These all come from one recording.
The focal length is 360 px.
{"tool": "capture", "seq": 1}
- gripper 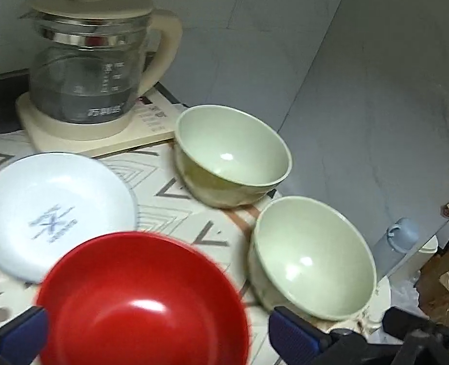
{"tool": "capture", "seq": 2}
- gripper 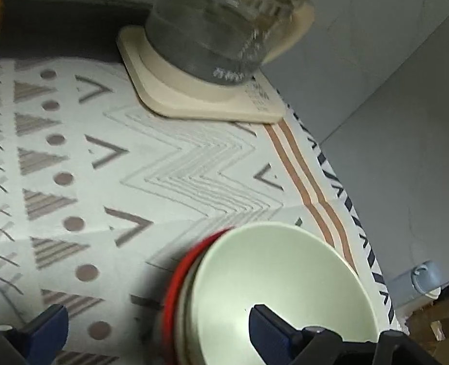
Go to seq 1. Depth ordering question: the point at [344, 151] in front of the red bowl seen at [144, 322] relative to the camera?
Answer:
Nope.
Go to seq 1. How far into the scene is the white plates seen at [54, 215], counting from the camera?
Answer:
34.9 cm.
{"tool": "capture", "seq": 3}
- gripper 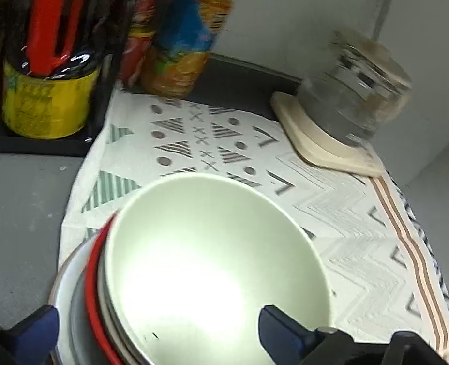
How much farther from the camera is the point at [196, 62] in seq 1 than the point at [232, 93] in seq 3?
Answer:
14.1 cm.
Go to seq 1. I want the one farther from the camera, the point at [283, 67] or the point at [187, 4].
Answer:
The point at [283, 67].
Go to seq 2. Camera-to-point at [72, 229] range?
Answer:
26.5 cm.
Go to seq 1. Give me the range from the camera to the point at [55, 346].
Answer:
22.0 cm.
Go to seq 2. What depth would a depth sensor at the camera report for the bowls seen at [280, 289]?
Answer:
26.4 cm.
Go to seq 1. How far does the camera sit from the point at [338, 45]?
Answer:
90.9 cm.
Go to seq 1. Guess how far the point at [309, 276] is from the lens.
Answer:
41.2 cm.
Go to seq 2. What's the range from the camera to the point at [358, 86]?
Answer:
91.5 cm.
